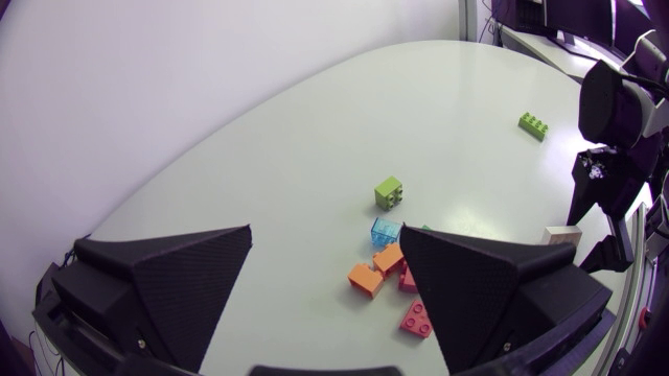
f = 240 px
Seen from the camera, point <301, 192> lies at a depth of 36 centimeters.
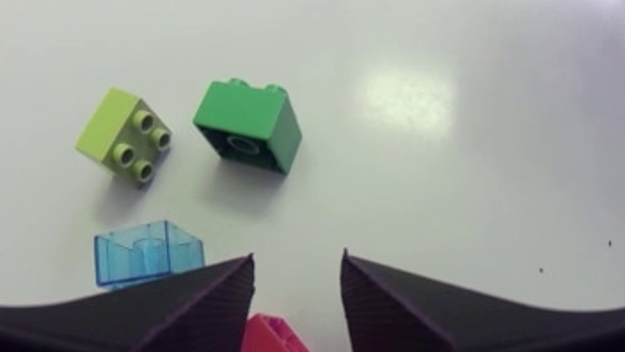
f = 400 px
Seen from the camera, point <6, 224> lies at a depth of 17 centimeters.
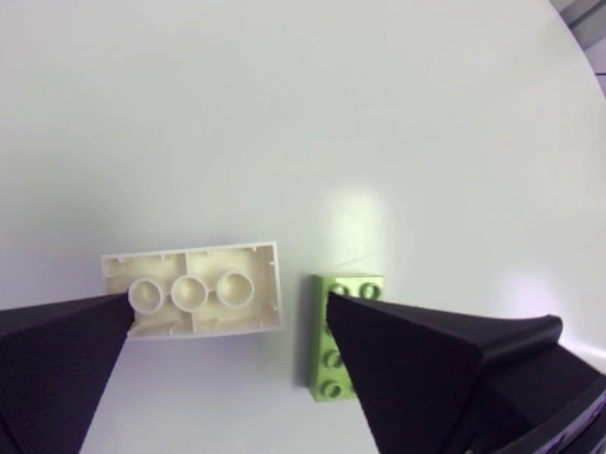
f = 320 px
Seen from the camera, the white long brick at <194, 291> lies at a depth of 11 centimeters.
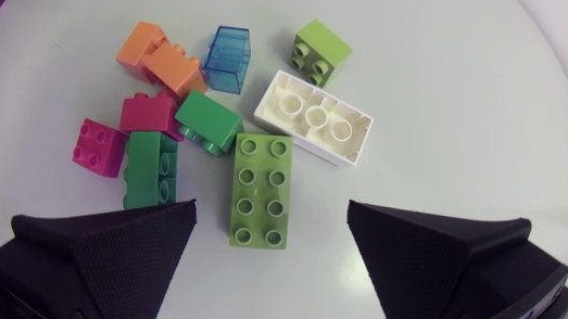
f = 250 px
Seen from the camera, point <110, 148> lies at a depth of 13 centimeters.
